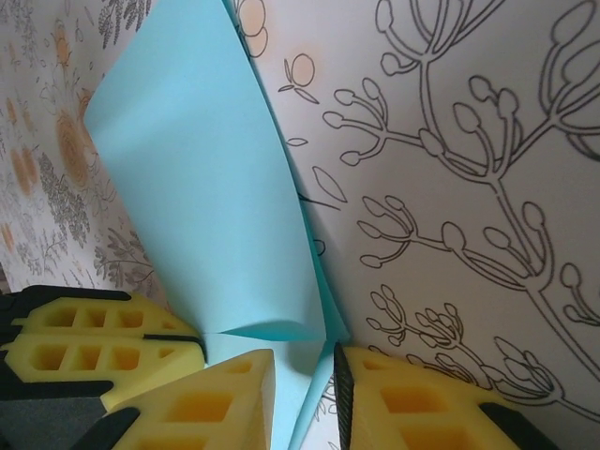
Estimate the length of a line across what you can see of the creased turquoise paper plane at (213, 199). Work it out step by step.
Real size ≈ 13.6 cm
Endpoints: (139, 30), (310, 420)
Size in the image = √((310 − 139)² + (420 − 30)²) = 426 px
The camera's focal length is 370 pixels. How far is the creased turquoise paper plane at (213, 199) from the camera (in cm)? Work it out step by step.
Distance from the camera = focal length × real size ÷ size in the image = 370 × 13.6 ÷ 426 = 11.8 cm
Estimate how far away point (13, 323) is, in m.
0.129
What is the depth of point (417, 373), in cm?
7.4
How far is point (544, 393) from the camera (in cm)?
6.4
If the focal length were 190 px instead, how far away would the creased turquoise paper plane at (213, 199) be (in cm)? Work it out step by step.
Distance from the camera = focal length × real size ÷ size in the image = 190 × 13.6 ÷ 426 = 6.1 cm
